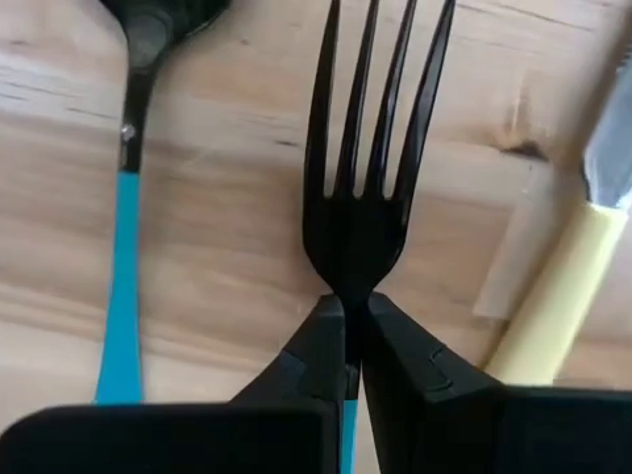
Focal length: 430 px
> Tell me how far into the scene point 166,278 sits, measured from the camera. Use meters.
0.114m
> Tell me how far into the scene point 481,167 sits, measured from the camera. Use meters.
0.105m
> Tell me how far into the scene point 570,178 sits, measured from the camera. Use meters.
0.107m
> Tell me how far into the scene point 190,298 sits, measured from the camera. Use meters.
0.117m
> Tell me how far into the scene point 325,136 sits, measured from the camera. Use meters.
0.099m
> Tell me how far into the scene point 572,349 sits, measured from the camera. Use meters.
0.123m
